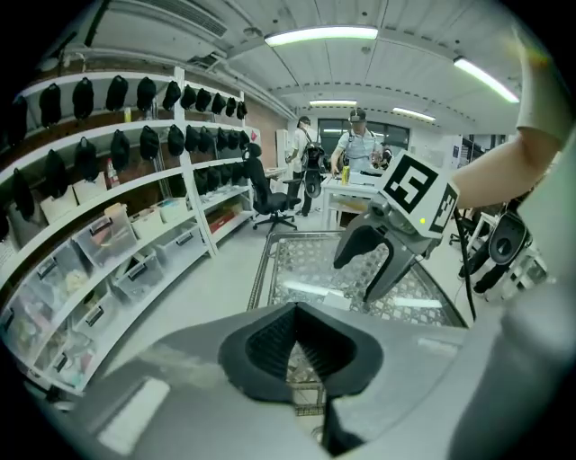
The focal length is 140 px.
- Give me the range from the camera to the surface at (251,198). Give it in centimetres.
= 207.7
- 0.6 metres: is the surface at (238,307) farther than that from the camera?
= Yes.
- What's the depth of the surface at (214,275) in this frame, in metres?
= 1.227
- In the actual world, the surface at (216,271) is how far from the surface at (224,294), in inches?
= 12.7
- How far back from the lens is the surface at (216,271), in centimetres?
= 127.2
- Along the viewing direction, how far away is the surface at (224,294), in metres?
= 1.053
